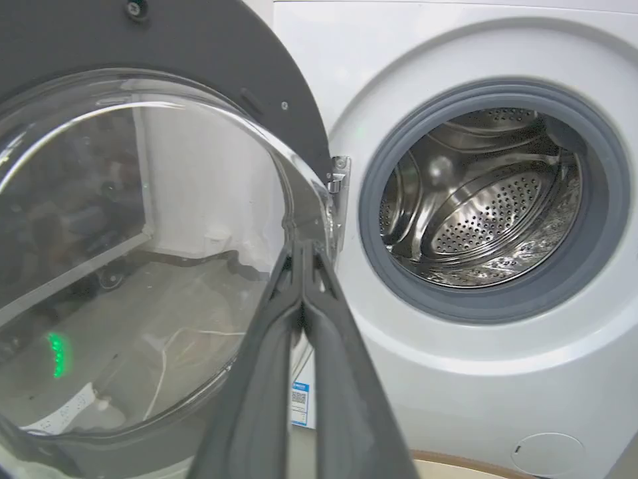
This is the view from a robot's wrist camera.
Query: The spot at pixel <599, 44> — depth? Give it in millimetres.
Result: 333 mm
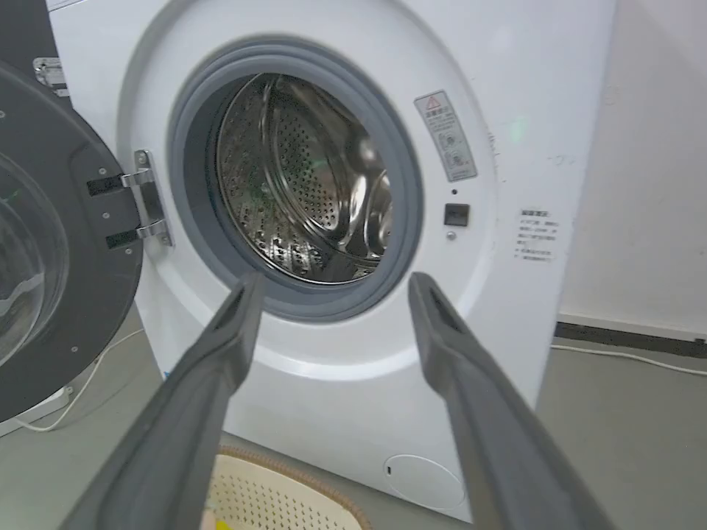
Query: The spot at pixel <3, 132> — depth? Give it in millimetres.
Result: 344 mm
